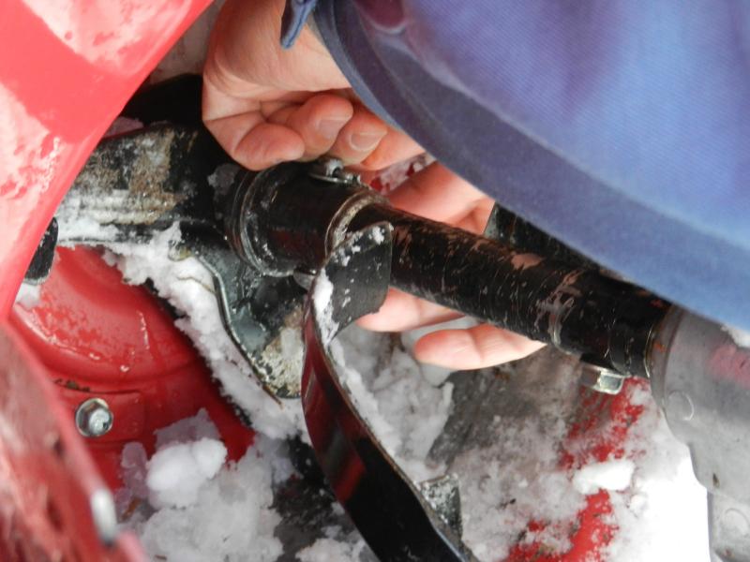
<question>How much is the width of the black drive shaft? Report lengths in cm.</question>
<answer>3.0 cm.</answer>
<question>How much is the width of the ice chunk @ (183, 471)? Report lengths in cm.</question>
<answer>2.9 cm.</answer>
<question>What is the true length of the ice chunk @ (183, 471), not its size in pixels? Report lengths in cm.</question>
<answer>4.2 cm.</answer>
